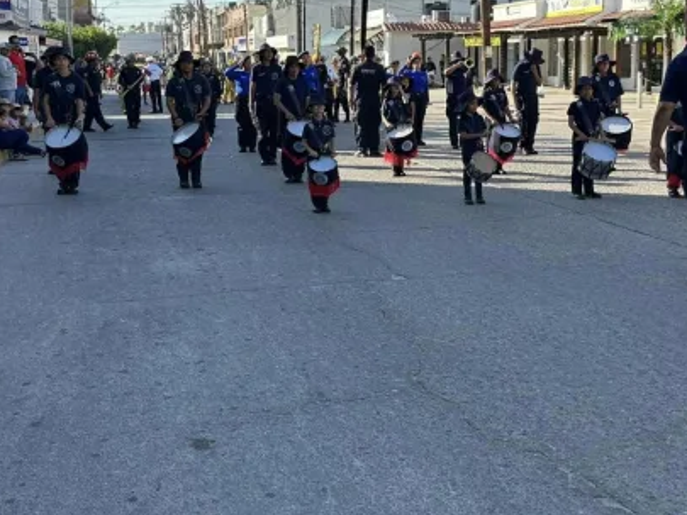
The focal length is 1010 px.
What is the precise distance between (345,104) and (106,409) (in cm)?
2011

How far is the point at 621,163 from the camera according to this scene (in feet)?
47.5

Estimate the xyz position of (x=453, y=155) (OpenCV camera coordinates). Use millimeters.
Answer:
(1773, -1653, 16150)

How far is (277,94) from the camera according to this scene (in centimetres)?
1262

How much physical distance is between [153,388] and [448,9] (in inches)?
2750

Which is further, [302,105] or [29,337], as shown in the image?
[302,105]

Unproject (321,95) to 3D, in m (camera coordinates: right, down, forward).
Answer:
(-0.26, -1.94, 12.01)

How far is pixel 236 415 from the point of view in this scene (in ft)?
15.0

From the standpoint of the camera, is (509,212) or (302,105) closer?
(509,212)

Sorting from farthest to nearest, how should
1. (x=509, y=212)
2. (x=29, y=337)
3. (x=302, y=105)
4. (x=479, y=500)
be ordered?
(x=302, y=105), (x=509, y=212), (x=29, y=337), (x=479, y=500)

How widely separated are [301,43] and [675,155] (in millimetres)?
47911

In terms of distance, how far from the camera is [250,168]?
14459mm

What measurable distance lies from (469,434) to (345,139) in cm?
1553

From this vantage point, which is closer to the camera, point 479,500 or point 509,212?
point 479,500

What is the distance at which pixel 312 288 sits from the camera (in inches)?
273

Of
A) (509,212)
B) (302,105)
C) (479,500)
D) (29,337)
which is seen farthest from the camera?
(302,105)

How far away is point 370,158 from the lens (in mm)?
15802

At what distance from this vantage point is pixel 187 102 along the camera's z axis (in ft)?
40.3

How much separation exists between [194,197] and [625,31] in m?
27.3

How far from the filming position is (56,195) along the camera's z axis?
39.0 ft

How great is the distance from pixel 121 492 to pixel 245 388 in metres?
1.17

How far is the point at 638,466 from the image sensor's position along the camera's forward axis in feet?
12.9

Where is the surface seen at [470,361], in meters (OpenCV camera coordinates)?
(0.65, 0.53, 5.24)
